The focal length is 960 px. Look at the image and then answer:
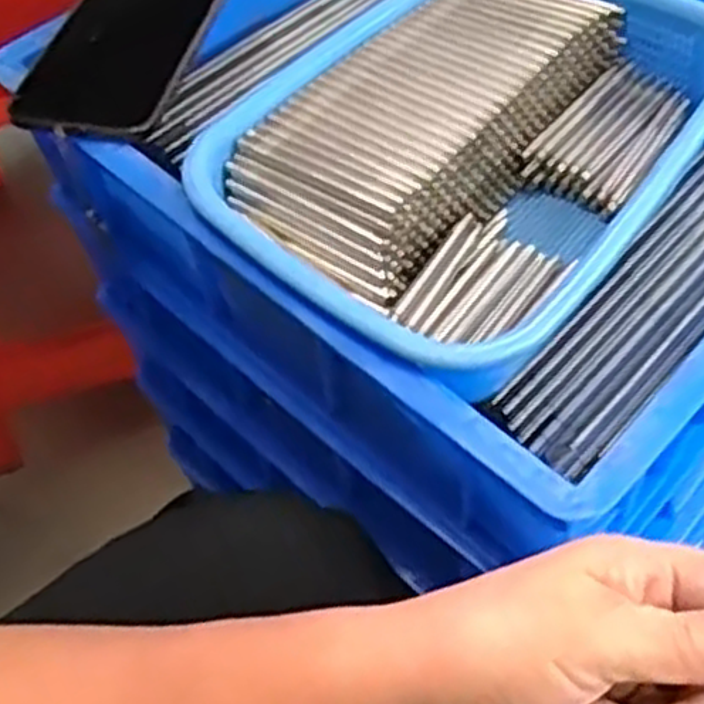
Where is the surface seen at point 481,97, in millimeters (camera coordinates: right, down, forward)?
(70, -138, 505)

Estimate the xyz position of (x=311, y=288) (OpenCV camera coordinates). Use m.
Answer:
(-0.017, -0.028, 0.416)

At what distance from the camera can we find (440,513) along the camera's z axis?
19.41 inches

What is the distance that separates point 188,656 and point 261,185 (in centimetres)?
22.8

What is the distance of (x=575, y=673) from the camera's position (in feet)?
0.965

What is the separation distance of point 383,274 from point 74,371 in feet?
1.601

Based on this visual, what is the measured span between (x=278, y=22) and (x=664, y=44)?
0.839 ft

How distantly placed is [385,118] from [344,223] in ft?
0.238

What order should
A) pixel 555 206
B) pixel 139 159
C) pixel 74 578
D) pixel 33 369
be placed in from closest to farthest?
1. pixel 74 578
2. pixel 139 159
3. pixel 555 206
4. pixel 33 369

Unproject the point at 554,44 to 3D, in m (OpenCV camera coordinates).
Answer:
(0.116, -0.176, 0.526)

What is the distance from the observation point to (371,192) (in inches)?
18.01

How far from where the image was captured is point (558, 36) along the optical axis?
1.727 feet

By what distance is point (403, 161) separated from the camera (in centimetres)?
47.4

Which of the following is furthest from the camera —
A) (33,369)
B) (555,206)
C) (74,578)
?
(33,369)

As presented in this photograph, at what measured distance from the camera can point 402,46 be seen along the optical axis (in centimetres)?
52.4

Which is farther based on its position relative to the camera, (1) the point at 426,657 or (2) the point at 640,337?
(2) the point at 640,337

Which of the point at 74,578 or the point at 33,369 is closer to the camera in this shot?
the point at 74,578

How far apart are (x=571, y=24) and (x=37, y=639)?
0.407 meters

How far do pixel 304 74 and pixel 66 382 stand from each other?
18.39 inches

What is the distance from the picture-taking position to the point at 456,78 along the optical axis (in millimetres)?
515

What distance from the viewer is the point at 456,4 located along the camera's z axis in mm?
546

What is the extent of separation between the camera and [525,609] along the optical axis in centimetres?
30.5

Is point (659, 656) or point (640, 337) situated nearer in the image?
point (659, 656)
